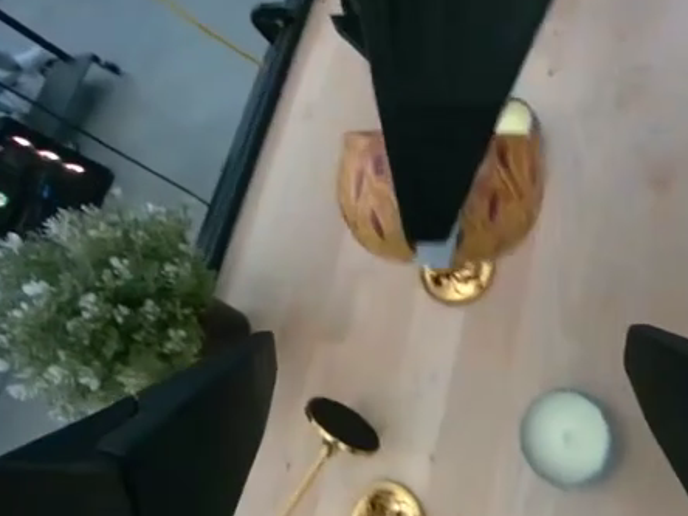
### In this image, which is closer: the surface at [147, 171] or the white tealight @ [567, 436]? Answer in a sentence.
The white tealight @ [567, 436] is in front.

### Guess how far the surface at [189, 132] is from the lens. Answer in a sentence.
It's roughly 2345 millimeters from the lens.

### Which one is closer up, the surface at [104, 151] or the surface at [409, 248]? Answer in a sentence.
The surface at [409, 248] is nearer the lens.

